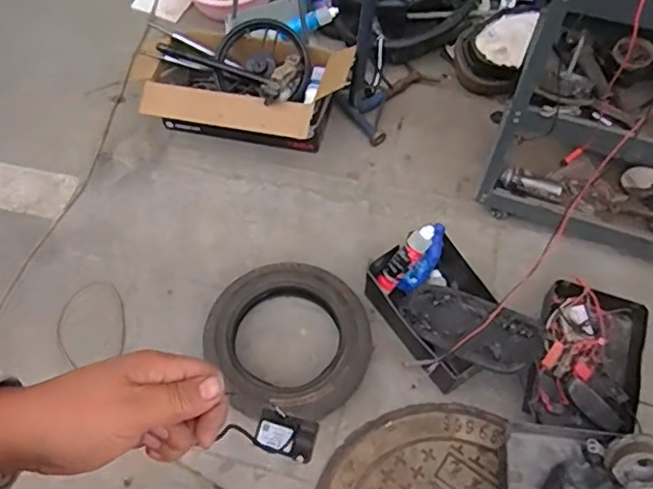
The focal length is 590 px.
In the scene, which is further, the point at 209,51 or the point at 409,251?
the point at 209,51

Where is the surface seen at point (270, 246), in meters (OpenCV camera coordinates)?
(-0.143, 0.004, 1.490)

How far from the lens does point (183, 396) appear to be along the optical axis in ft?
1.094

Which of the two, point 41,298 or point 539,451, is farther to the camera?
point 41,298

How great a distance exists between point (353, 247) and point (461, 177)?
400mm

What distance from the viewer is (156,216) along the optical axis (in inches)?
60.16

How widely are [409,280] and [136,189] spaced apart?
29.95 inches

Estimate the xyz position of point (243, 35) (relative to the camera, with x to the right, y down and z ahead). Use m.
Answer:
(-0.223, -0.565, 1.578)

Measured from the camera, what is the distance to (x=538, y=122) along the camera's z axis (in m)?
1.196

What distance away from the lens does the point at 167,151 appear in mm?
1622

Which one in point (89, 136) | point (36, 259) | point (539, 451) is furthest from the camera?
point (89, 136)

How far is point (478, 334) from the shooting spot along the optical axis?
4.066 ft

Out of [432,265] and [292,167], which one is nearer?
[432,265]

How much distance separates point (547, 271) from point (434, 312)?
1.151 feet

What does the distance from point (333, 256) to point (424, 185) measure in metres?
0.353

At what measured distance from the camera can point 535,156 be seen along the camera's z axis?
145.6 cm

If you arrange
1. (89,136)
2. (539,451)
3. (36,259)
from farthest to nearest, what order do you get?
(89,136), (36,259), (539,451)

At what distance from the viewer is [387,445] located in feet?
4.227

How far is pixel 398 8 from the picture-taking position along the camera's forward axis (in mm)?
1774

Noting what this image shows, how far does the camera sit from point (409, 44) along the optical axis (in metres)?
1.779

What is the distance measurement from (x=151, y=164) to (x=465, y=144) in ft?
2.875

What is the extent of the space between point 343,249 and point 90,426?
3.788 feet

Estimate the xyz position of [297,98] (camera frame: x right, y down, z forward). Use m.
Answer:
(-0.076, -0.386, 1.555)
